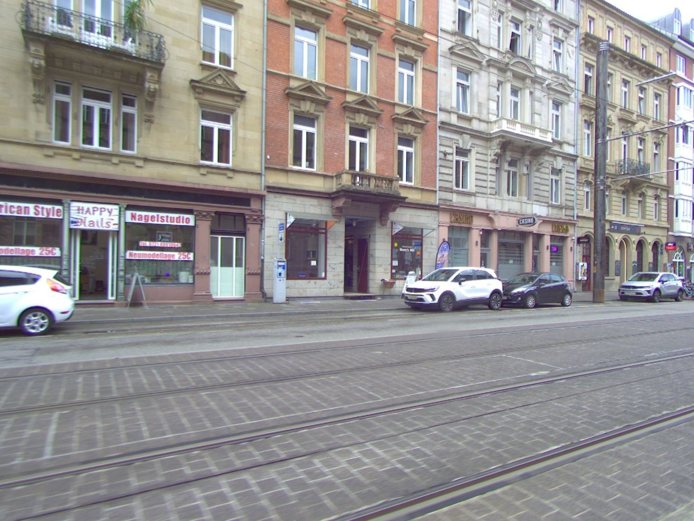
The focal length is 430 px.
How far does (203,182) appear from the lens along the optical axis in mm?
15191

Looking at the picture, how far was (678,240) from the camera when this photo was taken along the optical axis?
3483cm

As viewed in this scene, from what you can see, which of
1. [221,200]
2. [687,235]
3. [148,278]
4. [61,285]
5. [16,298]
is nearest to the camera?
[16,298]

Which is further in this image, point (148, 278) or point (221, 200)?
point (221, 200)

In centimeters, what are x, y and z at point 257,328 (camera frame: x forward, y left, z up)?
(1001, 209, -154)

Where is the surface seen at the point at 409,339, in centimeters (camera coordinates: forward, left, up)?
(819, -119, -145)

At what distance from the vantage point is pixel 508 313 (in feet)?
46.7

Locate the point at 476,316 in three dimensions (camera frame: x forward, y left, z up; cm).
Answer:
(1313, -393, -163)

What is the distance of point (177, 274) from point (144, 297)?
1332 mm

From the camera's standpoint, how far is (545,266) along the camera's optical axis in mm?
25904

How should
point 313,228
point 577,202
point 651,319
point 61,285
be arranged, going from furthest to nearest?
point 577,202 > point 313,228 > point 651,319 > point 61,285

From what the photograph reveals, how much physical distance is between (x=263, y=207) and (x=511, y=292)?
10.4m

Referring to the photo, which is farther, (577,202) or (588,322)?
(577,202)

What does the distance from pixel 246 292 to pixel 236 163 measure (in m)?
4.67

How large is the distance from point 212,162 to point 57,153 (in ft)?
15.7

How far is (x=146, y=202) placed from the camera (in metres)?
14.4

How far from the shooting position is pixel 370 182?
18.2m

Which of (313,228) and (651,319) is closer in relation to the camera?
(651,319)

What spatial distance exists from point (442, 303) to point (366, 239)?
5603mm

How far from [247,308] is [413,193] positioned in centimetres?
1025

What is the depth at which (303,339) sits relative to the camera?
337 inches

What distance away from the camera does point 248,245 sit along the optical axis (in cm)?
1631

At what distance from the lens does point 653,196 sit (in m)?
33.3
